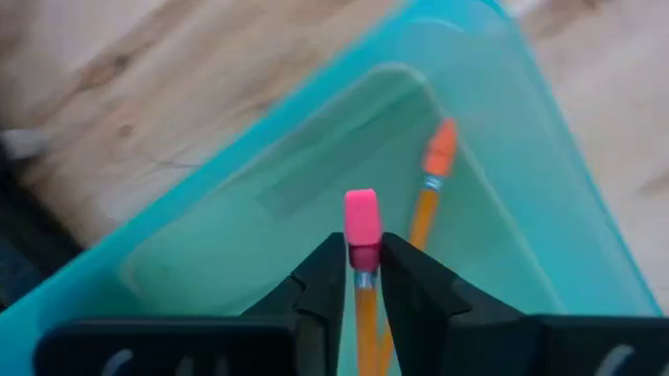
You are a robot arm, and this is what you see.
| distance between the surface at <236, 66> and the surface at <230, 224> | 7.4 cm |
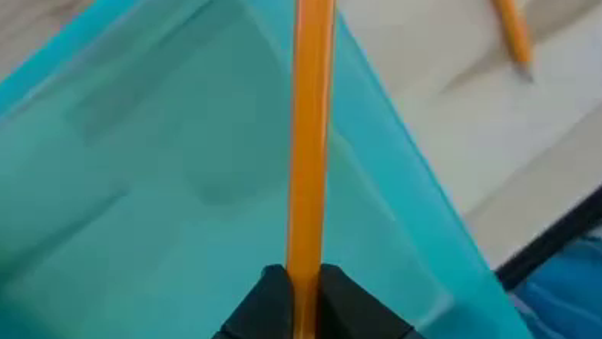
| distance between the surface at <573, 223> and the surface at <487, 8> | 15.9 cm |
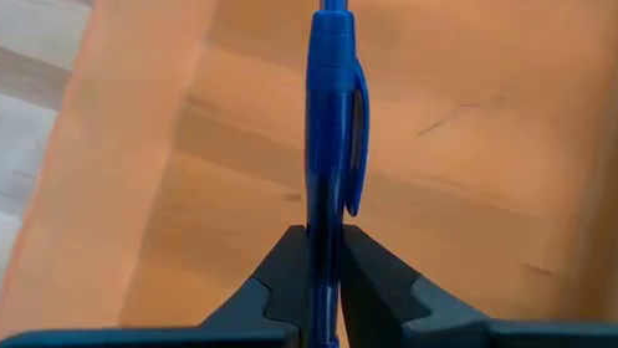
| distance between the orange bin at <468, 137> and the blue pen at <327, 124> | 9.8 cm |
